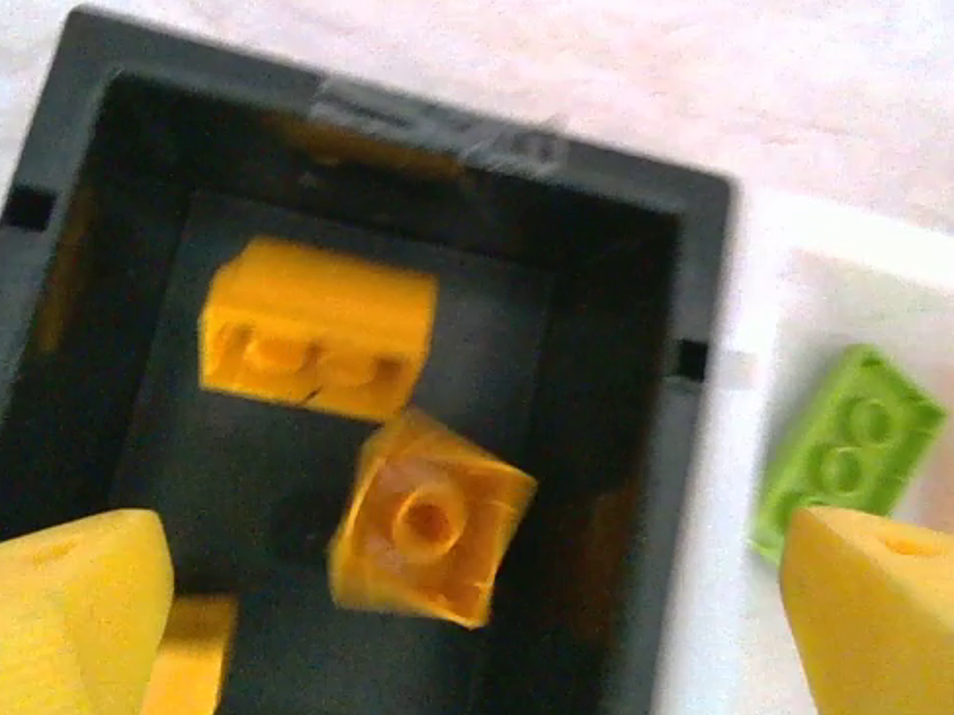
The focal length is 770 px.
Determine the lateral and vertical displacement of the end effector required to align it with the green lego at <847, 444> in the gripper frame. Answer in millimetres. 103 millimetres right / 65 millimetres down.
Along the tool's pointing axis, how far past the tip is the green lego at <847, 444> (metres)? Approximately 0.097 metres.
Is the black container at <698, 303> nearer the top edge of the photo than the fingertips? Yes.
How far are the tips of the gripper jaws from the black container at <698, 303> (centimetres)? Approximately 6.4 centimetres.
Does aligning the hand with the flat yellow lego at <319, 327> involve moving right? No.
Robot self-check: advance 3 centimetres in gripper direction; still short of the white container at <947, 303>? Yes.
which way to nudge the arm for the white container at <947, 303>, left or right Right.
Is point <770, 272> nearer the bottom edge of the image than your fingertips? No.
